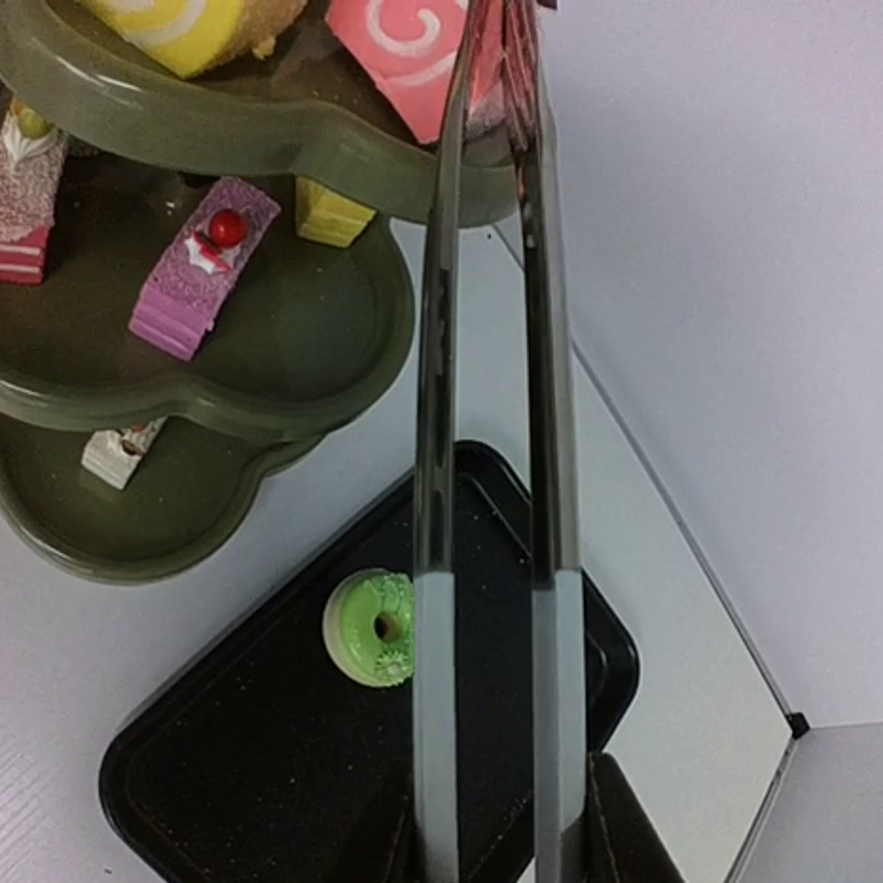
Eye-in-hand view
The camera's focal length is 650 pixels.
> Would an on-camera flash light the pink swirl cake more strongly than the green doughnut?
yes
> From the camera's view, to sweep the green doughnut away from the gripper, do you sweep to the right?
no
